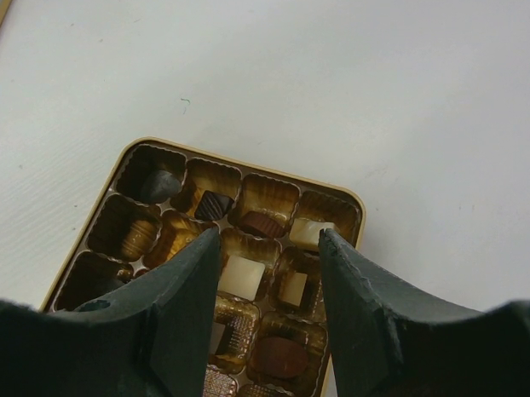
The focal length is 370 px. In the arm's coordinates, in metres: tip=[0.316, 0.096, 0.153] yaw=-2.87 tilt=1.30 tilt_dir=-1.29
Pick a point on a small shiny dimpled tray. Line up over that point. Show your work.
Small shiny dimpled tray: pixel (180, 192)
Going straight down, the gripper lands at: (270, 284)
Gap right in the image ~ -0.066 m
Gap up in the image ~ 0.063 m
Image right, in the arm's axes = (cos(yaw), sin(yaw)) = (cos(-2.87), sin(-2.87)) = (-0.963, -0.268)
Image up, in the arm's axes = (-sin(yaw), cos(yaw)) = (0.268, -0.963)
Move = gap right * image right + gap up * image up = -0.066 * (-0.963, -0.268) + 0.063 * (0.268, -0.963) = (0.080, -0.043) m
New position = tip + move = (0.316, 0.096) + (0.080, -0.043) = (0.396, 0.053) m
Length of the move = sqrt(0.080**2 + (-0.043)**2) = 0.091 m
Lined up to begin with (within 0.02 m)? 0.091 >= 0.02, so no
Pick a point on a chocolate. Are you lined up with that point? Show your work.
Chocolate: pixel (255, 222)
Going straight down, the gripper lands at: (270, 284)
Gap right in the image ~ -0.012 m
Gap up in the image ~ 0.044 m
Image right, in the arm's axes = (cos(yaw), sin(yaw)) = (cos(-2.87), sin(-2.87)) = (-0.963, -0.268)
Image up, in the arm's axes = (-sin(yaw), cos(yaw)) = (0.268, -0.963)
Move = gap right * image right + gap up * image up = -0.012 * (-0.963, -0.268) + 0.044 * (0.268, -0.963) = (0.023, -0.039) m
New position = tip + move = (0.316, 0.096) + (0.023, -0.039) = (0.339, 0.057) m
Length of the move = sqrt(0.023**2 + (-0.039)**2) = 0.045 m
Lined up (within 0.02 m)? 0.045 >= 0.02, so no
